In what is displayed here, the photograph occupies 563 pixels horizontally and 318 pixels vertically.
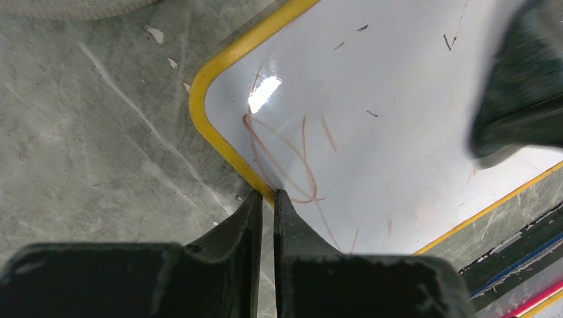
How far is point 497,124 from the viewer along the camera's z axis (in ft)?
0.51

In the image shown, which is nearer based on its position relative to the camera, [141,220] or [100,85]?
[100,85]

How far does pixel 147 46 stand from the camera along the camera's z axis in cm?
10.0

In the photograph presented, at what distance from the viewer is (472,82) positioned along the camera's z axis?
147 mm

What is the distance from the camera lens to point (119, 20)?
0.09 m

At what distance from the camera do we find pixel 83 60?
3.82 inches

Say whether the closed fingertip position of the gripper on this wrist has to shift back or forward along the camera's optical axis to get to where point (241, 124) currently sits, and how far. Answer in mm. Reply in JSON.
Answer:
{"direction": "back", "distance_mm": 25}

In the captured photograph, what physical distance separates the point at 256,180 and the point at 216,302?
96mm

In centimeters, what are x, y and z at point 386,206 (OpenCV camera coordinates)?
(6.8, 2.9, 18.4)

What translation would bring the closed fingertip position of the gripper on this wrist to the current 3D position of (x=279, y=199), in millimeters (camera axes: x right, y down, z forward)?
(5, -1, -24)

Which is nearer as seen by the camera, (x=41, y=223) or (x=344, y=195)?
(x=41, y=223)

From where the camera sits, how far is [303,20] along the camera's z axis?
0.11m

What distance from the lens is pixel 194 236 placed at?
15.5 centimetres

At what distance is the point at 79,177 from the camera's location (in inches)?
4.68

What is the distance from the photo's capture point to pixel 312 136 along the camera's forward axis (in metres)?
0.14

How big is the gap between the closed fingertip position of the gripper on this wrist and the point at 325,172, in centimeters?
3.2

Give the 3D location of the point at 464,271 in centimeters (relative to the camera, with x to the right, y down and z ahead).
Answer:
(18.4, 11.1, 28.4)

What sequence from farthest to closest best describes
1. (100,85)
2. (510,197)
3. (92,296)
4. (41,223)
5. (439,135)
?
(510,197) > (439,135) > (41,223) > (100,85) > (92,296)

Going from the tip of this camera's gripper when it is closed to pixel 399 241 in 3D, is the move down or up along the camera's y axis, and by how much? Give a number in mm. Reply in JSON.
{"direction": "down", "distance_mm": 42}

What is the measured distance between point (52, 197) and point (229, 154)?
77 millimetres

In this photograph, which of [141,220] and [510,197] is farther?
[510,197]

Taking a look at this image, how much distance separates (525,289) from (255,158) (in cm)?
42.0

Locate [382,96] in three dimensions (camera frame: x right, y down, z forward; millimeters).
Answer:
(49, -31, 136)

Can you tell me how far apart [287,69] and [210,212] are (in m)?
0.08

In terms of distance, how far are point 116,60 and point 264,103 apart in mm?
56

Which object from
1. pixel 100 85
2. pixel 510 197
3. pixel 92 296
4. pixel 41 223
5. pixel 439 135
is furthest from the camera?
pixel 510 197

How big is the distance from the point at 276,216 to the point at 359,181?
0.252 feet
